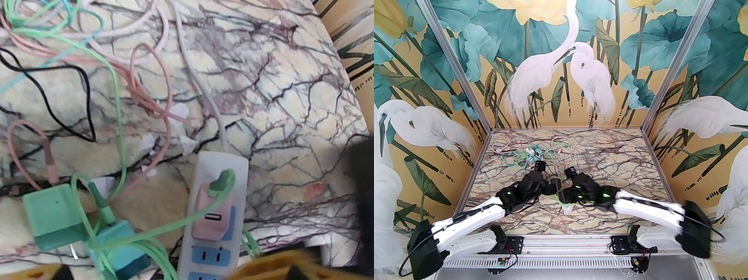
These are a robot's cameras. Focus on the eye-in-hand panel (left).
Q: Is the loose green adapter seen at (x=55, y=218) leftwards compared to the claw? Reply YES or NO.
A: YES
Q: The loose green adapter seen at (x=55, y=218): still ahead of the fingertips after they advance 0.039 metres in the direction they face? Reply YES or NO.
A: YES
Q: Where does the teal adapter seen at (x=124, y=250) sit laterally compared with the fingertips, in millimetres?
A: 35 millimetres to the left to line up with the teal adapter seen at (x=124, y=250).
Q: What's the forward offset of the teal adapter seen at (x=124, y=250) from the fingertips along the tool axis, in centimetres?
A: About 9.0 centimetres along the axis.
